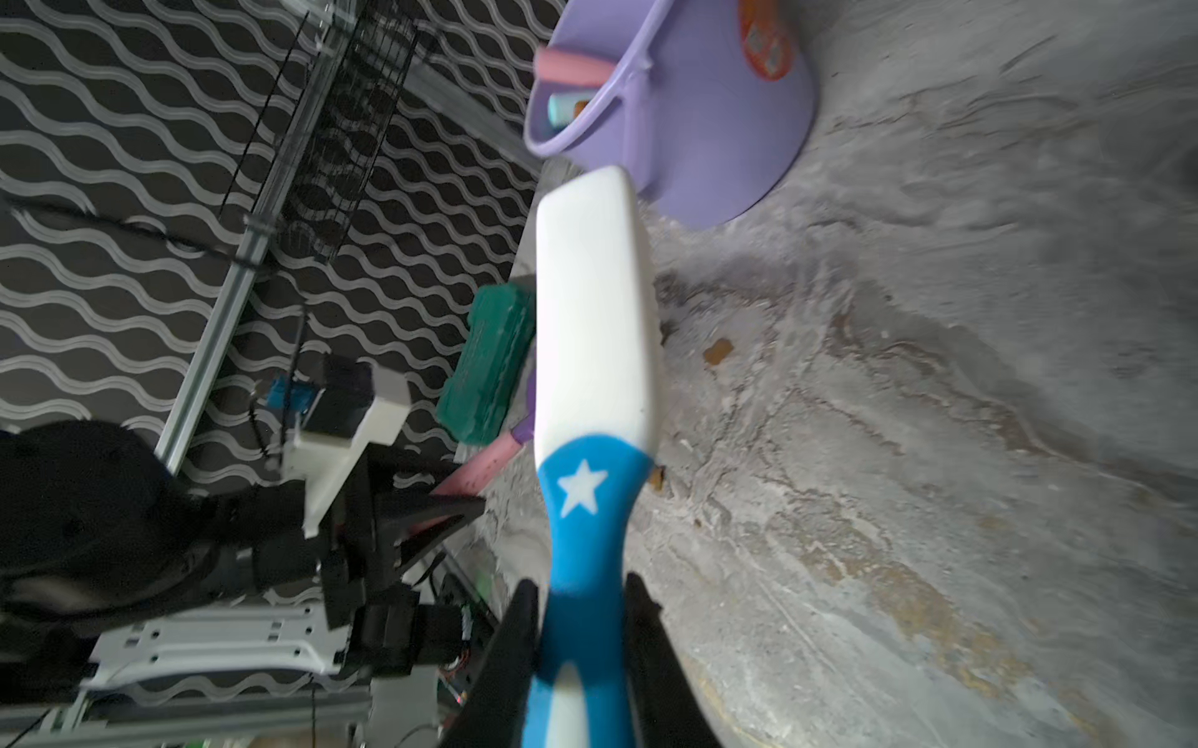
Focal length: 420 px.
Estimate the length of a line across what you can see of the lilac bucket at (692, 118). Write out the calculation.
Actual size ≈ 24.8 cm
Opposite edges: (552, 39), (796, 153)
Apparent size = √((796 - 552)² + (153 - 39)²) = 269 px
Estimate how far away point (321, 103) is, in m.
0.667
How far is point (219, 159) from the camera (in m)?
0.615
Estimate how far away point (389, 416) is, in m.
0.227
